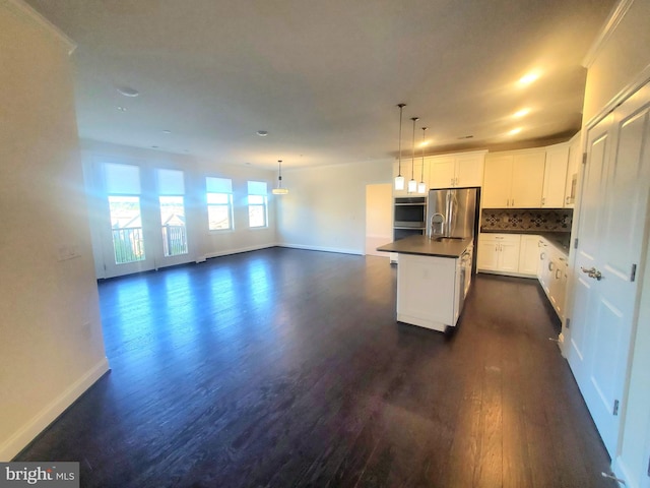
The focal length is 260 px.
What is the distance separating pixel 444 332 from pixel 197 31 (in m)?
3.59

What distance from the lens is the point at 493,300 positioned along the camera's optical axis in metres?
3.99

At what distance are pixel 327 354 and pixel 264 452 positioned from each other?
1.12 meters

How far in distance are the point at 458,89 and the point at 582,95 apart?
1.53 m

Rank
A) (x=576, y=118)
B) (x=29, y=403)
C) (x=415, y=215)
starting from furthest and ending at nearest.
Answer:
(x=415, y=215), (x=576, y=118), (x=29, y=403)

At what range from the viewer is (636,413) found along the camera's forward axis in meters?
1.29

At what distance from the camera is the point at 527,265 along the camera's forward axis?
5012mm

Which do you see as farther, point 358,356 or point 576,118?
point 576,118

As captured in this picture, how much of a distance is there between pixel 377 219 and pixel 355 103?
8265mm

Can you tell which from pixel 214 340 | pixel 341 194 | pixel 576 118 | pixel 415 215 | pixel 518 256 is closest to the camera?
pixel 214 340

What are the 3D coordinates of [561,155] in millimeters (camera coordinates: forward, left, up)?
(4516, -4046, 1523)

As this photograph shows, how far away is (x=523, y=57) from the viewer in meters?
2.24

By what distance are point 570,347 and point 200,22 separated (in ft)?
13.0

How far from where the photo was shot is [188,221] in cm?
672

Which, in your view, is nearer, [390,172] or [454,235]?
[454,235]

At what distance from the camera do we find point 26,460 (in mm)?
1532

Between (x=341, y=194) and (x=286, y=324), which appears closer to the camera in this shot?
(x=286, y=324)

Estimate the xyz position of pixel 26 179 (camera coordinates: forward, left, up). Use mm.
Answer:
(1701, 1924, 416)

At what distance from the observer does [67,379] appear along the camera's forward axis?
195cm

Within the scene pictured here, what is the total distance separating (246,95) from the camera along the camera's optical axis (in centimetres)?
293

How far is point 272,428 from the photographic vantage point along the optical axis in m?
1.73

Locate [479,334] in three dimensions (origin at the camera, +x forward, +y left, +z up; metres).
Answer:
(2.96, -1.74, -1.02)

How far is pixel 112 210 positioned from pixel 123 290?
1809 millimetres
